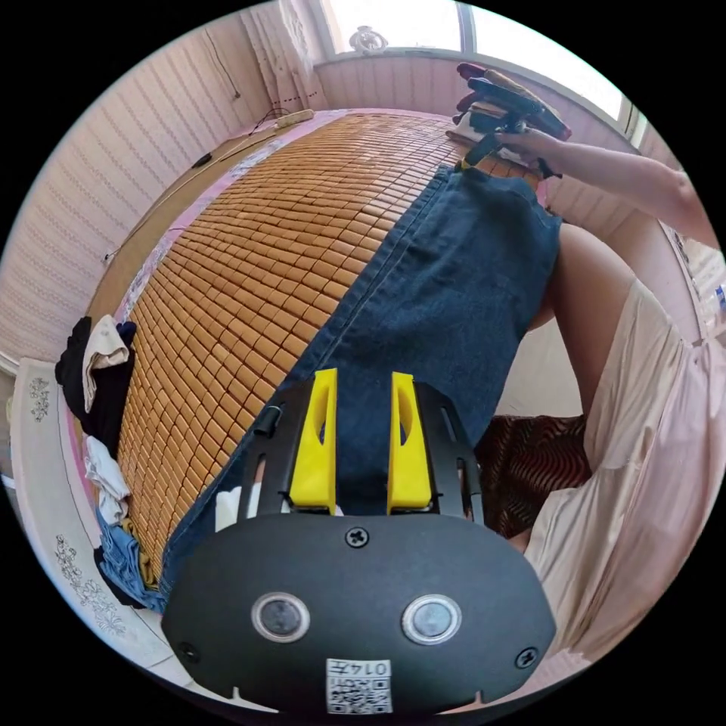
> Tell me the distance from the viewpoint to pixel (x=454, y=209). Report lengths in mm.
274 millimetres.
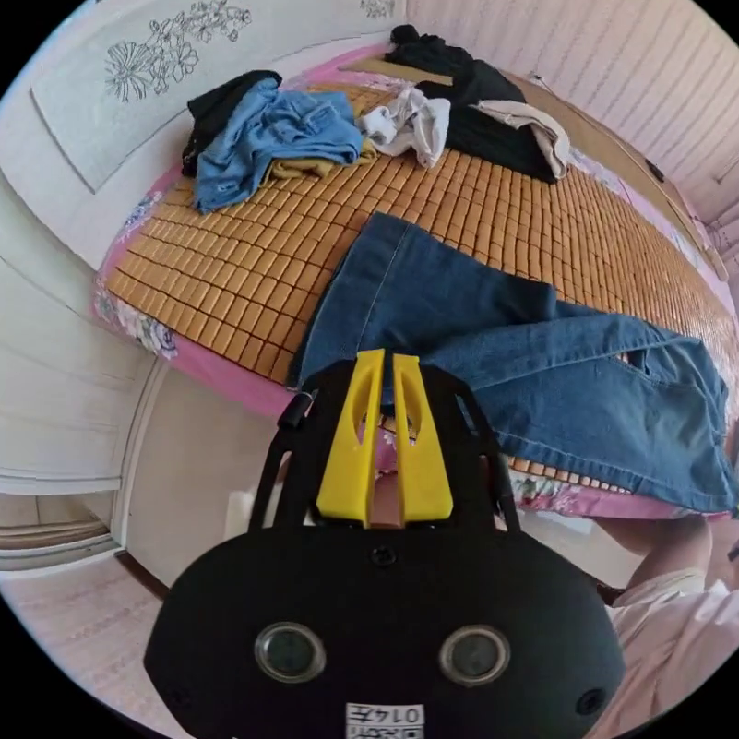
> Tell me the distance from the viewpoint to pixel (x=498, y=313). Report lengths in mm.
298 millimetres.
